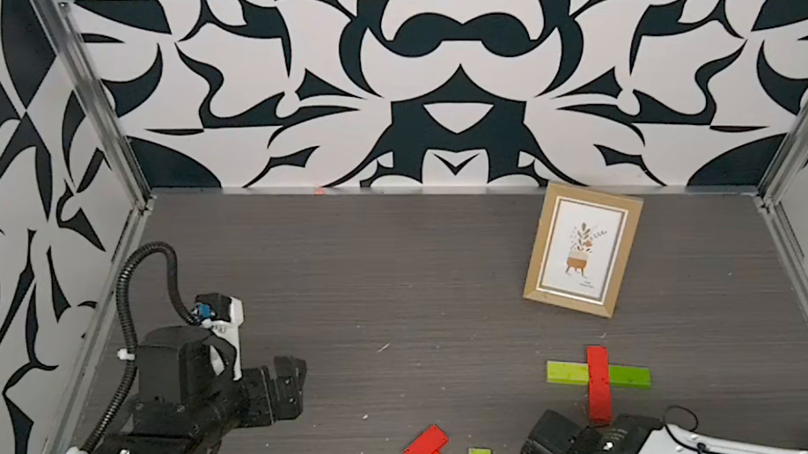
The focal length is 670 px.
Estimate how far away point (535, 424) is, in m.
0.709
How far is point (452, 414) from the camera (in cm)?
94.7
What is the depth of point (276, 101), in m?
1.125
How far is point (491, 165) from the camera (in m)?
1.239
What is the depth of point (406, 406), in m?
0.965
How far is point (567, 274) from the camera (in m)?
1.052
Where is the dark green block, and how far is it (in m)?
(626, 376), 0.981 m
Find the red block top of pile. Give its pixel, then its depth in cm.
(433, 439), 92.7 cm
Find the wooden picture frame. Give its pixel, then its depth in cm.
(581, 252), 103.9 cm
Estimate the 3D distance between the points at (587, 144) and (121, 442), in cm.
91.0
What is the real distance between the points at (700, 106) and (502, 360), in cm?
56.4
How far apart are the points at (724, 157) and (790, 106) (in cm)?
13.2
